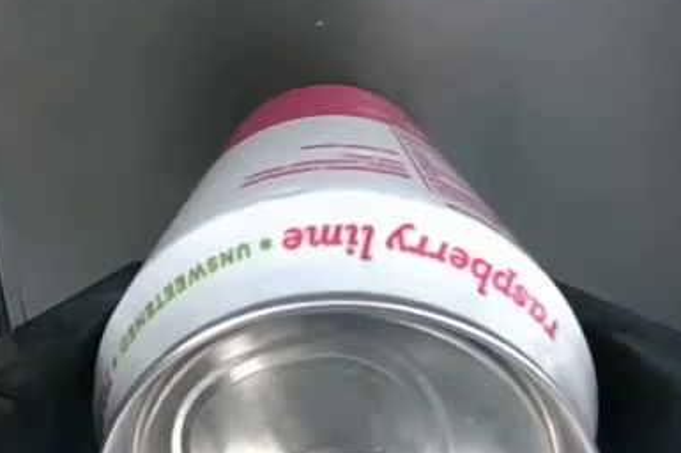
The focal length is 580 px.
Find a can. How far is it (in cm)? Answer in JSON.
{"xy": [345, 358], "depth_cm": 6.5}
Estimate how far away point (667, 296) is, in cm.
17.8
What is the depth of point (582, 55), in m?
0.162
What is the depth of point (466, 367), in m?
0.064
